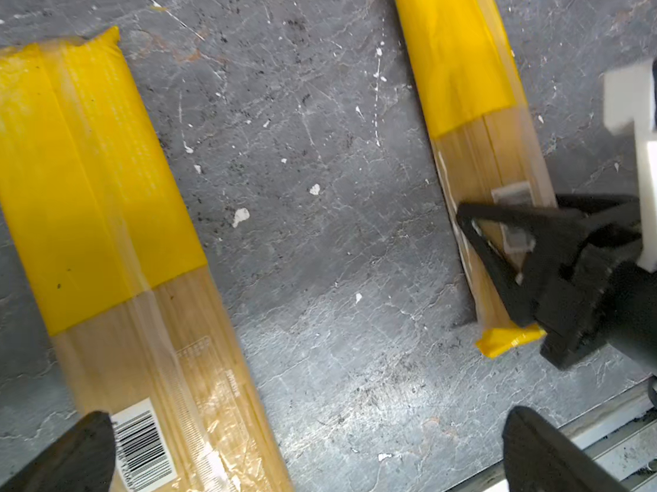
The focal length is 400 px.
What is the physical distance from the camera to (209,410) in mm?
205

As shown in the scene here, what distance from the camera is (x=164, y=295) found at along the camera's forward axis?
0.20 metres

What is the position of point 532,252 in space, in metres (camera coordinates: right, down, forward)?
(0.107, 0.002, 0.216)

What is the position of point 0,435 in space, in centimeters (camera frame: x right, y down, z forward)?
(-16.7, 8.9, 20.1)

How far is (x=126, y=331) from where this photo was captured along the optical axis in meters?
0.20

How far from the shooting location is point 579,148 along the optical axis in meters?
0.33

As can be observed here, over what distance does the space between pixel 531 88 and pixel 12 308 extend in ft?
1.26

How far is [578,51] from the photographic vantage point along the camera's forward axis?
0.34 metres

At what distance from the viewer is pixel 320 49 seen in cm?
27.3

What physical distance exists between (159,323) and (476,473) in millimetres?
219

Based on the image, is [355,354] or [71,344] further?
[355,354]

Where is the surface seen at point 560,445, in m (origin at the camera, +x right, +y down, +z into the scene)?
(0.046, 0.037, 0.085)

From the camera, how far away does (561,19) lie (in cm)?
34.3

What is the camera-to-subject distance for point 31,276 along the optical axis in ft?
0.65

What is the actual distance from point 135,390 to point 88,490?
0.12 metres

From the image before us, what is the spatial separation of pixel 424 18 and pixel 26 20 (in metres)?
0.25

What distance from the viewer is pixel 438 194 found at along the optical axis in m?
0.29

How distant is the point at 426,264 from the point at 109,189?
202 millimetres

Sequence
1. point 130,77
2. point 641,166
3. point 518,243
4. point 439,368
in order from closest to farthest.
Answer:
1. point 641,166
2. point 130,77
3. point 518,243
4. point 439,368

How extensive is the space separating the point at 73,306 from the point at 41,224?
43 mm

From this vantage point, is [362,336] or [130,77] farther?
[362,336]

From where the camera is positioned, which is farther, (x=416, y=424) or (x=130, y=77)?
(x=416, y=424)

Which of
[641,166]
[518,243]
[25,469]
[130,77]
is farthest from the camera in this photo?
[518,243]
